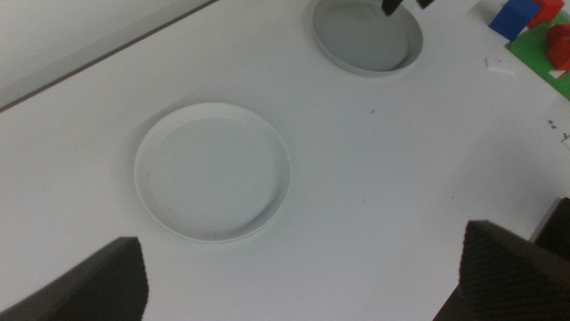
[request] how far forward along the tool axis is the white bowl near (x=212, y=172) relative to the finger tips
Use inches. A rough figure will do.
[reply] ~14 inches
[request] is the gripper right of the white bowl near (x=212, y=172)
Answer yes or no.
[reply] yes
